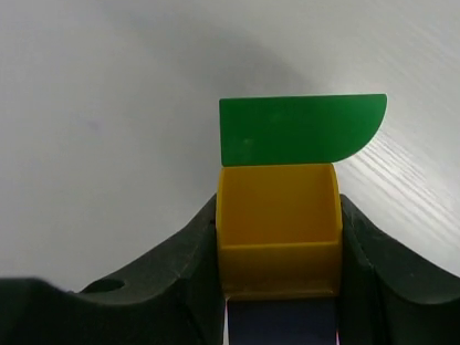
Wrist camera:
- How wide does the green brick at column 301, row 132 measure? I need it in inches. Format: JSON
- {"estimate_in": 0.7}
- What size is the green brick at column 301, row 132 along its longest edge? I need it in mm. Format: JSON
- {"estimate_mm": 45}
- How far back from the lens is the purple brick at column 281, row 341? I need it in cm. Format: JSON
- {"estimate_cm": 12.4}
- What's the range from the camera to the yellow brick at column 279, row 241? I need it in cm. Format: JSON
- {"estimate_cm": 11.2}
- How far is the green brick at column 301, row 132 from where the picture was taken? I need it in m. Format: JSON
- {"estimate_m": 0.123}
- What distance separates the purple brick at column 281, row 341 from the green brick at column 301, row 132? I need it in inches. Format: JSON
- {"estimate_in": 2.4}
